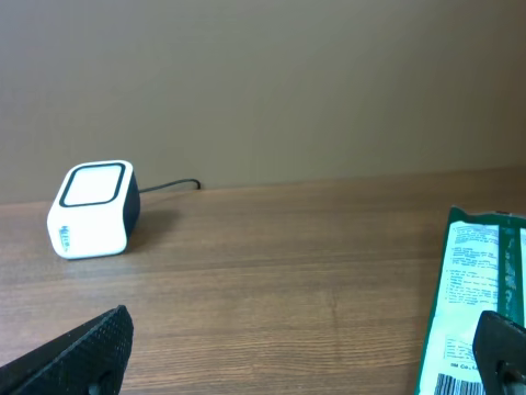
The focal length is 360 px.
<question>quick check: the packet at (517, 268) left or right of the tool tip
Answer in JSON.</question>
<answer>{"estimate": "right"}</answer>
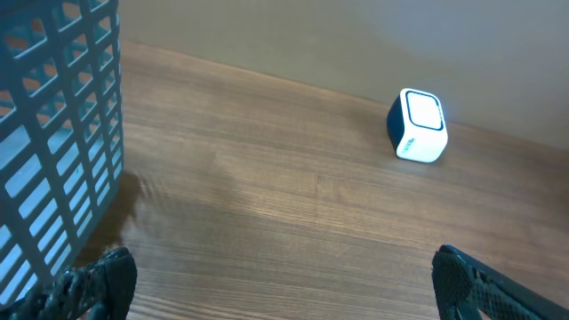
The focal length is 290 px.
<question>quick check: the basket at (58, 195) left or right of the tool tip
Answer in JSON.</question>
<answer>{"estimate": "left"}</answer>
